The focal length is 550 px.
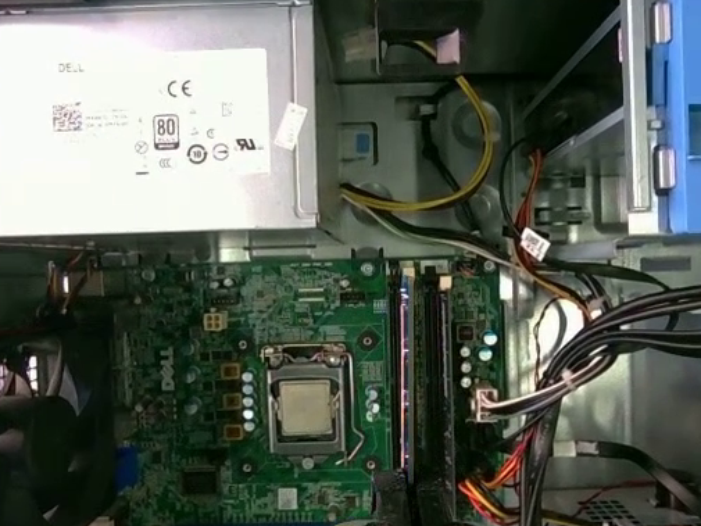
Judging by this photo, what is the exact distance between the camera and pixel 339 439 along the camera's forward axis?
0.324 m

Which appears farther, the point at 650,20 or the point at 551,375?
the point at 551,375

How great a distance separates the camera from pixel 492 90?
0.330 m

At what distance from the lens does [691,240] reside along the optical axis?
191mm

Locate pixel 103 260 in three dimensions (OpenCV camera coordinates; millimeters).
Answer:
(-145, -2, 330)

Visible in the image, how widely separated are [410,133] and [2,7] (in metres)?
0.213

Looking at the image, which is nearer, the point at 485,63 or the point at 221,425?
the point at 485,63

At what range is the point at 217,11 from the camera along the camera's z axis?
19.1 cm

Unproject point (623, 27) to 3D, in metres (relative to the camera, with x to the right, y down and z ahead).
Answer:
(0.092, -0.080, 0.182)

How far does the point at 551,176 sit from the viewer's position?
324mm

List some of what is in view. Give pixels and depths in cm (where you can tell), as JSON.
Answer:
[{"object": "green motherboard", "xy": [186, 342], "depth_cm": 33.4}, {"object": "processor socket", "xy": [307, 410], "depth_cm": 32.4}, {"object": "grey power supply", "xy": [131, 121], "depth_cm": 19.3}, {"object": "ram", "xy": [406, 369]}]

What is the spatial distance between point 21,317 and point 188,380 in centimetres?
10.1

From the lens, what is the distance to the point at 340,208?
0.331 metres

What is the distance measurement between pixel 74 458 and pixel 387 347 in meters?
0.170

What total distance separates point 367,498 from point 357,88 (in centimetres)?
24.9

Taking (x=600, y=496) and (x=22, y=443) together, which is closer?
(x=22, y=443)

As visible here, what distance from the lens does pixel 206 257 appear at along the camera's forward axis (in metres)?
0.338

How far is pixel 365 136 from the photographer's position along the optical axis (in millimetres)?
340
